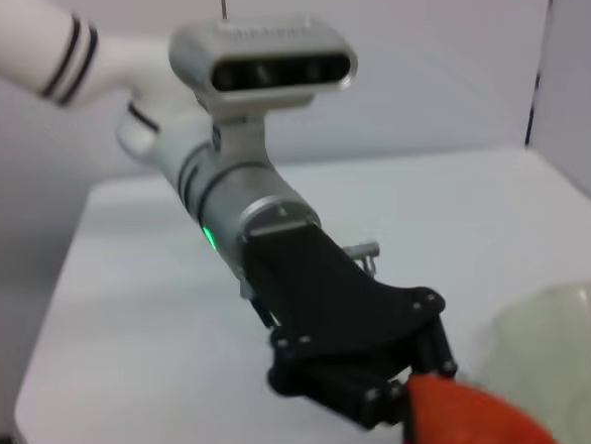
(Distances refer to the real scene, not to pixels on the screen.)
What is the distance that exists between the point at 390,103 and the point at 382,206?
6.73 inches

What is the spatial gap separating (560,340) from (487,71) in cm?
44.5

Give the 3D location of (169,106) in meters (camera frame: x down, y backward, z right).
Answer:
(-0.081, -0.431, -0.088)

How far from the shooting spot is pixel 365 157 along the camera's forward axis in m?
0.847

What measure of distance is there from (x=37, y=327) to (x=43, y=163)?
263mm

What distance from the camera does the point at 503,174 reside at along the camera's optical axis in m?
0.786

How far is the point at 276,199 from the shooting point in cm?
33.6

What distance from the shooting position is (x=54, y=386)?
485 mm

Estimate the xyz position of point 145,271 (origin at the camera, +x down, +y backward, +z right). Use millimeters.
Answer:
(51, -620, -151)

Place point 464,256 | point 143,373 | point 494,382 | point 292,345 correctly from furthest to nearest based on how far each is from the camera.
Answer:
point 464,256 > point 143,373 > point 494,382 > point 292,345

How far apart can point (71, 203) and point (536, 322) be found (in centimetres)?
60.7

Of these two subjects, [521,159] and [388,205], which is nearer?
[388,205]

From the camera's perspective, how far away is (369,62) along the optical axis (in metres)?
0.790

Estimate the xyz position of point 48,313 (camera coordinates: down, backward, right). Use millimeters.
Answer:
(84, -568, -227)

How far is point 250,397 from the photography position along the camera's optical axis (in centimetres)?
46.7

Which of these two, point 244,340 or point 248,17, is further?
point 248,17

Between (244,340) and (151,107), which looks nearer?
(151,107)

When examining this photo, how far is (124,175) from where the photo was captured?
815 mm

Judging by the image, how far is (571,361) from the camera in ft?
1.545

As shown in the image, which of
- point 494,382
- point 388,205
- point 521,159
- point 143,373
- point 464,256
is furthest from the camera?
point 521,159

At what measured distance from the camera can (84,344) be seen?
0.527 meters

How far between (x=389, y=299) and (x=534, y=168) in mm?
592

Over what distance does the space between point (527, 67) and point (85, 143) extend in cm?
58.2
